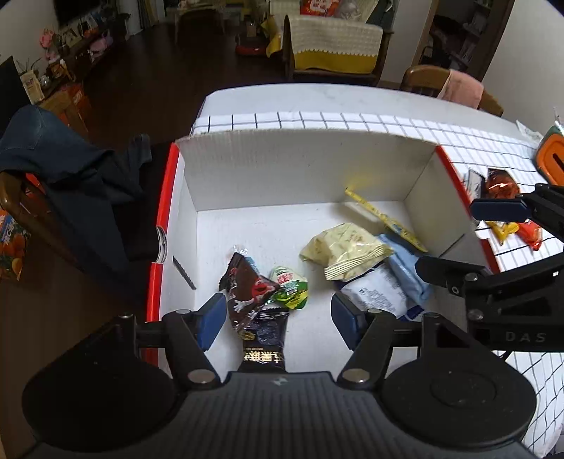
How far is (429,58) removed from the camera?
2414 millimetres

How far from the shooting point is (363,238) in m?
0.24

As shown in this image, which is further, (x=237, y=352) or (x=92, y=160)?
(x=92, y=160)

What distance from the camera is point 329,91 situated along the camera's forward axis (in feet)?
1.53

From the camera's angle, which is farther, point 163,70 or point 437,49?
point 437,49

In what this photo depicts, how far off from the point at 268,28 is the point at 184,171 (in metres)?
2.28

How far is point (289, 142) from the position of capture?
23.7cm

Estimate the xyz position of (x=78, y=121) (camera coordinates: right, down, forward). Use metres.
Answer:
(-1.378, -0.780, 1.298)

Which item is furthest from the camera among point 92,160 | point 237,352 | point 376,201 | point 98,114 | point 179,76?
point 179,76

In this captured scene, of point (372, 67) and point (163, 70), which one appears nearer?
point (372, 67)

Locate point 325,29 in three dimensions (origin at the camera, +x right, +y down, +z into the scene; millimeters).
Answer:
(312, -1396, 1375)

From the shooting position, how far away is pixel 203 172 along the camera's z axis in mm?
251

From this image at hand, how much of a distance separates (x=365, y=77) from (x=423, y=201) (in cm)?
194.8

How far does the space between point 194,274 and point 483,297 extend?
23.9 cm

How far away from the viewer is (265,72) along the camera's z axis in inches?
72.81

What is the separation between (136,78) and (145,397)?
2668 millimetres

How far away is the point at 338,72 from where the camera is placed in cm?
169.3

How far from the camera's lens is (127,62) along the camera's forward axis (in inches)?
82.33

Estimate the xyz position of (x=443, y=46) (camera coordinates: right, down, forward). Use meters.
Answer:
(2.050, -2.348, 2.161)

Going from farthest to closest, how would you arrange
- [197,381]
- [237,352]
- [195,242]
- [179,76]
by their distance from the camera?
1. [179,76]
2. [195,242]
3. [237,352]
4. [197,381]

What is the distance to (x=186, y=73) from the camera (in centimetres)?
186.2

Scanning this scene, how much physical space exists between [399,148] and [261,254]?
0.19 metres

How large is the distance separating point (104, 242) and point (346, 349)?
0.60 meters
